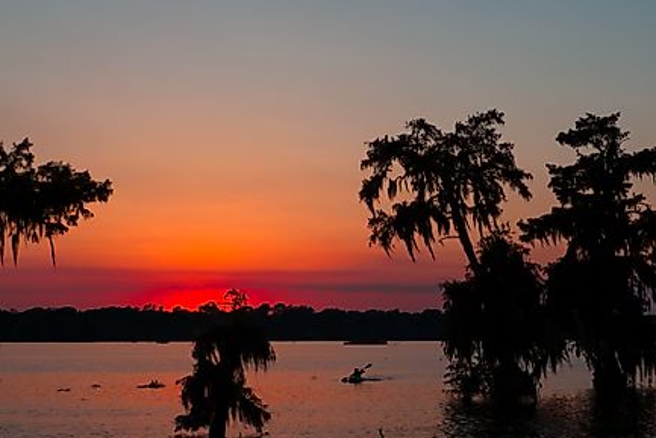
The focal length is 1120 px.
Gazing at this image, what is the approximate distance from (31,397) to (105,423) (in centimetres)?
2499

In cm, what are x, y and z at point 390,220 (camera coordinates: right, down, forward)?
(349, 9, 6286)

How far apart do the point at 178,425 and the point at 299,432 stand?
6.60m

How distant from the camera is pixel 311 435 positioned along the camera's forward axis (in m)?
48.3

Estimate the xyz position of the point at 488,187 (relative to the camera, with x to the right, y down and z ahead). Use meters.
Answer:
(9.02, -1.78, 62.75)

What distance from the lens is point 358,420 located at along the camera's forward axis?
57047 millimetres

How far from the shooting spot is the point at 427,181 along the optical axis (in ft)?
205

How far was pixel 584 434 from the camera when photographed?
148ft

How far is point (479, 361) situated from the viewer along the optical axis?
63572 millimetres

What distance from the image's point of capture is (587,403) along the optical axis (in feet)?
205

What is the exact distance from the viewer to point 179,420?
147 ft

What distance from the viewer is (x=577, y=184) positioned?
63.1 m

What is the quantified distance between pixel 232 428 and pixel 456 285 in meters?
17.6

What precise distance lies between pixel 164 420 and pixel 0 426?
8060 mm

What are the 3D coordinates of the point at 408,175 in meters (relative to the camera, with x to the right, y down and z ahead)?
(4.48, -2.44, 62.44)

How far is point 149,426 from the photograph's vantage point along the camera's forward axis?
53.8m
